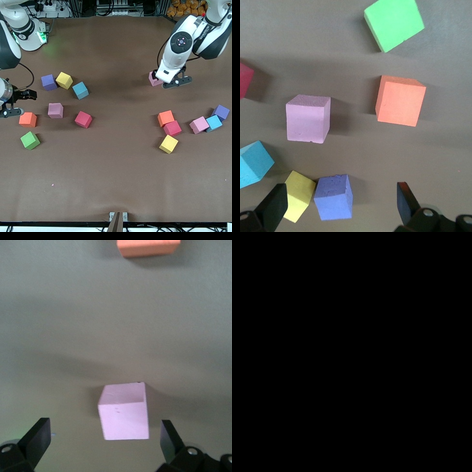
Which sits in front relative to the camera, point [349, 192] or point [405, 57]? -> point [405, 57]
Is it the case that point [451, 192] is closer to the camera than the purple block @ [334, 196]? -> nope
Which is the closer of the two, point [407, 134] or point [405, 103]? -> point [405, 103]
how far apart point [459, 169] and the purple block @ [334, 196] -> 10 in
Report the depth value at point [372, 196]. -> 16 in
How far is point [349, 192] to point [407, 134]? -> 6 in
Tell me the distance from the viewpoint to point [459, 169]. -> 15 in
